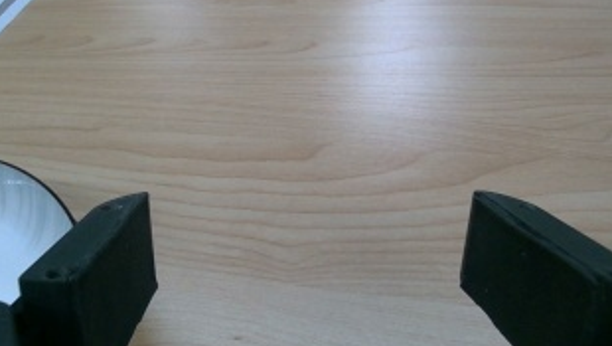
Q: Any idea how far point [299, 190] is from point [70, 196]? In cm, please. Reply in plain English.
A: Roughly 12.0 centimeters in a straight line.
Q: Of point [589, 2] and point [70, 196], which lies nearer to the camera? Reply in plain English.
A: It's point [70, 196].
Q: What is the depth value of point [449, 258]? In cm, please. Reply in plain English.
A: I'd say 19.1 centimeters.
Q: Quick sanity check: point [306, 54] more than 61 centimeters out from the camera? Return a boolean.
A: False
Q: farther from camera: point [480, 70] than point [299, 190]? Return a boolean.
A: True
